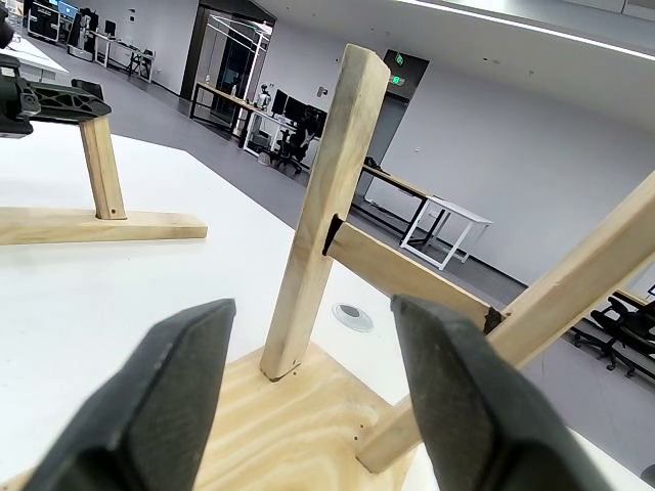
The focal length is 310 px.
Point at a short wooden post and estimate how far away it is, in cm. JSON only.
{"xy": [362, 82], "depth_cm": 15.5}
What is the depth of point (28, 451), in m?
0.149
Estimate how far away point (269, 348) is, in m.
0.220
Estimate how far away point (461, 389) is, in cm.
6.1
